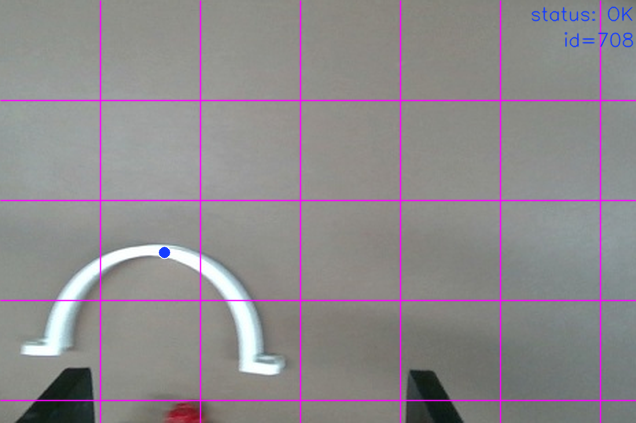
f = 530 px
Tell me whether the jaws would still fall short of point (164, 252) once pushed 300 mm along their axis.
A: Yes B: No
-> B
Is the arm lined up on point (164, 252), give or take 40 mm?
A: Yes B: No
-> B
